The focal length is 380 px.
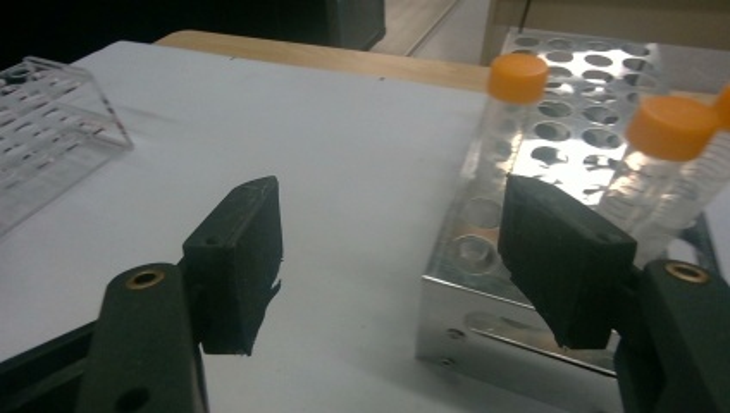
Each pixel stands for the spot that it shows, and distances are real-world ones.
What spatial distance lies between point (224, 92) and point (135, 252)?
0.706 ft

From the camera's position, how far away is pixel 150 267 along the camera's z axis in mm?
71

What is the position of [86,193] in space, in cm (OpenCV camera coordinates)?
(-22.3, -1.0, 29.8)

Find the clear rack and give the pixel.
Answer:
[43,121]

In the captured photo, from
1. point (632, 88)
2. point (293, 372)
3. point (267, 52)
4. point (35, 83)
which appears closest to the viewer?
point (293, 372)

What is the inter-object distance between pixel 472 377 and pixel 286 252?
5.22 inches

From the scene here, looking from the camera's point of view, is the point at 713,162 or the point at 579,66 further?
the point at 579,66

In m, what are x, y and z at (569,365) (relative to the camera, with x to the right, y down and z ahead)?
(0.077, 0.060, 0.139)

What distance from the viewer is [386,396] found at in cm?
17.8

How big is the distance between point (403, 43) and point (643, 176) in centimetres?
218.1

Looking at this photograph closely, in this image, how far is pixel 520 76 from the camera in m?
0.133

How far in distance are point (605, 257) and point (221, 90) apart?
413mm

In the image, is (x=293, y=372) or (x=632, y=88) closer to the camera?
(x=293, y=372)

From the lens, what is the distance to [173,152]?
331mm

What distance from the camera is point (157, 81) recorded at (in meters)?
0.429

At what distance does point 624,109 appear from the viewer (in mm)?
206

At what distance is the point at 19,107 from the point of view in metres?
0.263

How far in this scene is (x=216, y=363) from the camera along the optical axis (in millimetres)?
195
